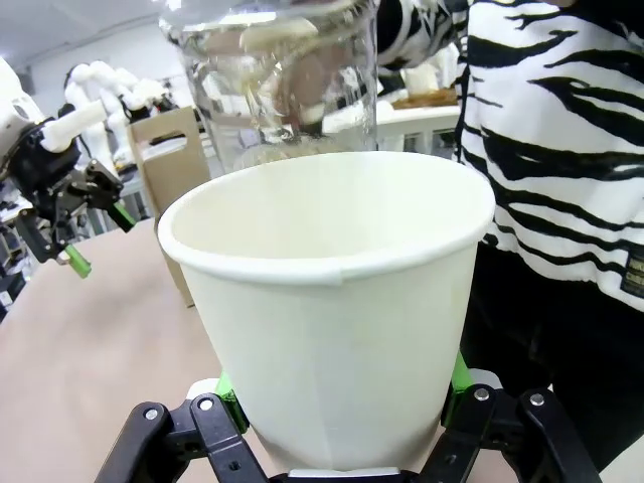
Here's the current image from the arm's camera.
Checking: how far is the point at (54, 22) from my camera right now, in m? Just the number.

2.848

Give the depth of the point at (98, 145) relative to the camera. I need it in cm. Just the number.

168.0

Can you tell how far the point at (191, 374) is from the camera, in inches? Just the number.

12.6

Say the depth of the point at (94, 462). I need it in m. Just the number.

0.229

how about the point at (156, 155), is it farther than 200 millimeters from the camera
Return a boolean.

true

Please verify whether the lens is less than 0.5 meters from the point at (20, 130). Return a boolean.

true

